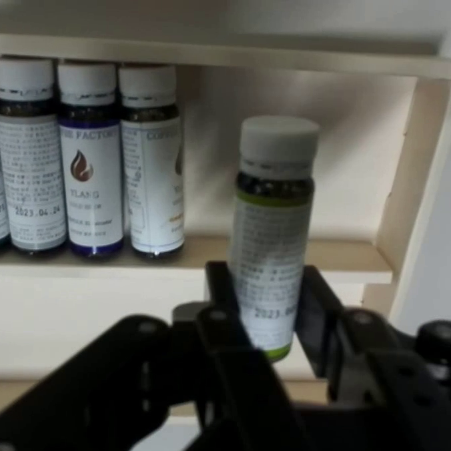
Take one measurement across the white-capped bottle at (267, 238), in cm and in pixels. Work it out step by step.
Actual size ≈ 2.4 cm
Edge pixels: (232, 235), (306, 242)
Size in the image = √((306 - 232)² + (242 - 235)²) = 74 px
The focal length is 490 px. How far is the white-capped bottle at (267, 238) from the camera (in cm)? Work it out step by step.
Distance = focal length · actual size / size in the image = 490 · 2.4 / 74 = 15.9 cm
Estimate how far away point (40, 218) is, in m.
0.20
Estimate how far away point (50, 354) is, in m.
0.26
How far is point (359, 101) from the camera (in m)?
0.21
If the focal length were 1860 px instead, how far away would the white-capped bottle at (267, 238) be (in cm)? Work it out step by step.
Distance = focal length · actual size / size in the image = 1860 · 2.4 / 74 = 60.3 cm
